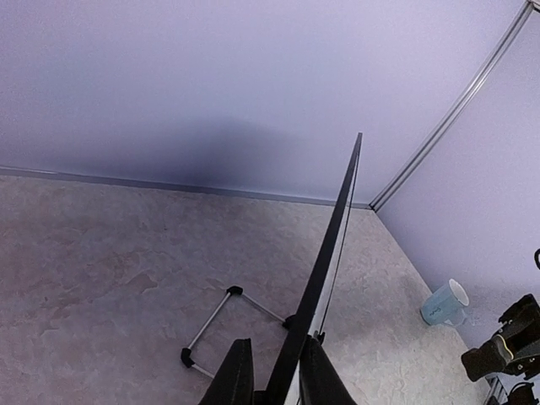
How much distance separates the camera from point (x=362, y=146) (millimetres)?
753

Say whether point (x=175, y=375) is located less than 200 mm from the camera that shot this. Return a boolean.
False

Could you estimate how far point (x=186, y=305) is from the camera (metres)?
0.385

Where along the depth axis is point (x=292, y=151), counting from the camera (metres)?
0.656

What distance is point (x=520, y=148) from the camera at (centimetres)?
64.4

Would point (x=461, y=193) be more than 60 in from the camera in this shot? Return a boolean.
False

